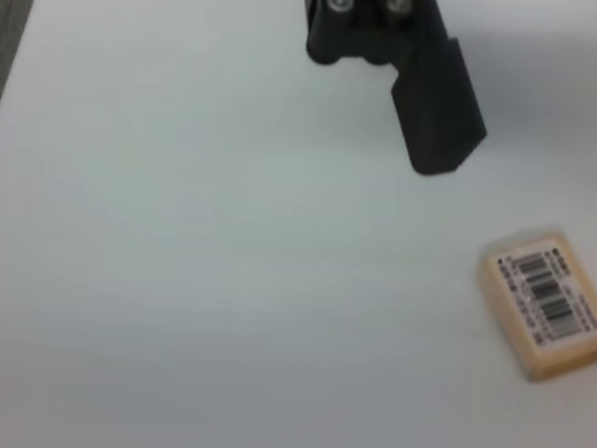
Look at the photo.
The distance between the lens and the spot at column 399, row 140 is 25.2 cm.
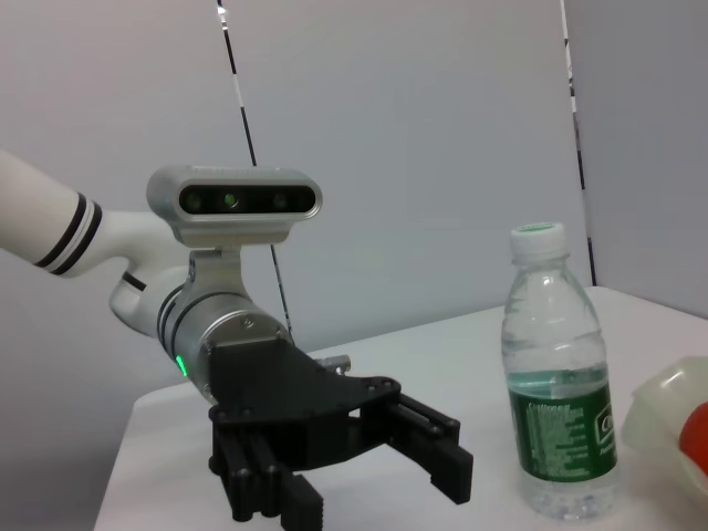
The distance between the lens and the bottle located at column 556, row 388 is 38.6 cm.
